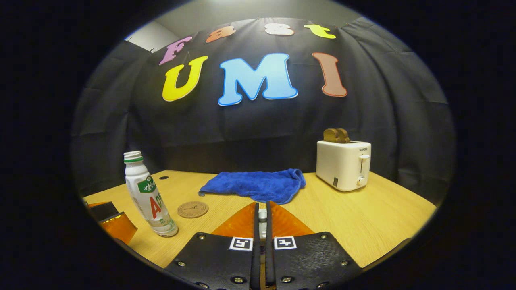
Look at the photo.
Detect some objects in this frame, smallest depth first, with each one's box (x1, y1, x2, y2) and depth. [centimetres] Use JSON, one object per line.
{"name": "round cork coaster", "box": [177, 201, 208, 218], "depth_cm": 26.7}
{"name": "white toaster", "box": [316, 141, 371, 191], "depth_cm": 30.0}
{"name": "blue towel", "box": [198, 169, 306, 205], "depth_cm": 37.8}
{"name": "brown letter I", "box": [312, 52, 347, 97], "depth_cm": 51.0}
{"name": "blue letter M", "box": [218, 53, 298, 106], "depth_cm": 52.2}
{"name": "yellow letter U", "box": [162, 56, 208, 102], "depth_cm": 57.2}

